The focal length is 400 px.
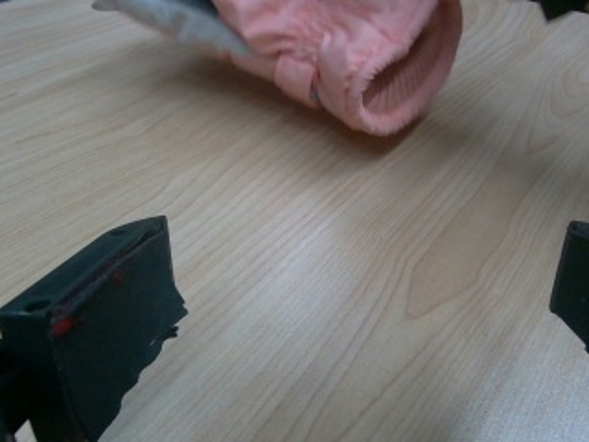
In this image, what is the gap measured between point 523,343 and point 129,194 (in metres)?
0.180

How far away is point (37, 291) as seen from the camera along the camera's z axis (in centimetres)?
6.4

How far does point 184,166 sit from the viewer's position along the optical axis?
211 millimetres

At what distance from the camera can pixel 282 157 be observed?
0.212m

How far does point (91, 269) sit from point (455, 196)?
16.2 centimetres

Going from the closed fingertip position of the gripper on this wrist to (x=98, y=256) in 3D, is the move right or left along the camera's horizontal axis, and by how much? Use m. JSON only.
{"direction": "left", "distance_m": 0.053}

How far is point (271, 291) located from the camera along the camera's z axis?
0.154 m

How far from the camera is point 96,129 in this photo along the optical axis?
0.238 m

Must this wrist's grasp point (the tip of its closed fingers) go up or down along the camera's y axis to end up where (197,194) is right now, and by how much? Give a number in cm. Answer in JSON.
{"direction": "up", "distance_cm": 2.0}

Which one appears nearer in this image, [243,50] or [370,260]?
[370,260]

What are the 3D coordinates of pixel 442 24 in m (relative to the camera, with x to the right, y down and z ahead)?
(0.078, -0.103, 0.203)

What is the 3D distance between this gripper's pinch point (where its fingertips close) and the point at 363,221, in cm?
6.6

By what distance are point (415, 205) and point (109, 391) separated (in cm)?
14.7

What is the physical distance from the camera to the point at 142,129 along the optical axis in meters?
0.236

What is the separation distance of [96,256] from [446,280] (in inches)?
4.88

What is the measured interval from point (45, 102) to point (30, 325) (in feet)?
0.832

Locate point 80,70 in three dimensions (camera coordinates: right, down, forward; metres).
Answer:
(-0.151, -0.106, 0.293)

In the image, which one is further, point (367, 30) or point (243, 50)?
point (243, 50)

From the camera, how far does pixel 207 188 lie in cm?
19.8

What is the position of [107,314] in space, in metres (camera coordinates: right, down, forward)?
(-0.031, 0.016, 0.070)

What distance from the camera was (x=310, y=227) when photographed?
0.176 metres

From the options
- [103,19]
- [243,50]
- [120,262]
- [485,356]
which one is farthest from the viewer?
[103,19]

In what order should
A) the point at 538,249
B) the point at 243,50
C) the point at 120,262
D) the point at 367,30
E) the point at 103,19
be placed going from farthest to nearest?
the point at 103,19, the point at 243,50, the point at 367,30, the point at 538,249, the point at 120,262

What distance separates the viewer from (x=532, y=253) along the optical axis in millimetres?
159

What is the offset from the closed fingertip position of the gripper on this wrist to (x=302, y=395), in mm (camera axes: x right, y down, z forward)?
(-16, 47, 13)

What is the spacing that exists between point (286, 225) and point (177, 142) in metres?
0.090
